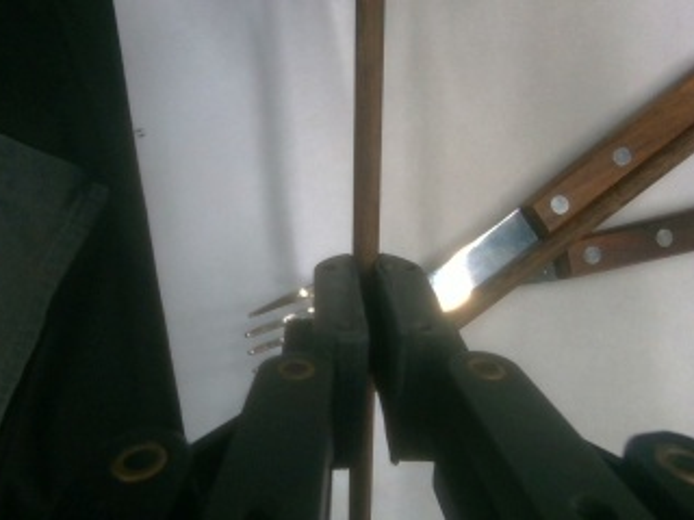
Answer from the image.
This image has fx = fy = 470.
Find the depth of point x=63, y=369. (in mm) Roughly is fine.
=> 192
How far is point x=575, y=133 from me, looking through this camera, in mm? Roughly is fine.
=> 169
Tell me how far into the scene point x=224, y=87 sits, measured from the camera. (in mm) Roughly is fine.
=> 149
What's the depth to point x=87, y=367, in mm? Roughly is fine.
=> 194
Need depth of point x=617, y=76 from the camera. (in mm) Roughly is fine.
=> 171
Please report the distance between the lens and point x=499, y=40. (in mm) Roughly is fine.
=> 164
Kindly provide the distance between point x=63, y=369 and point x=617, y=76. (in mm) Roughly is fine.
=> 243
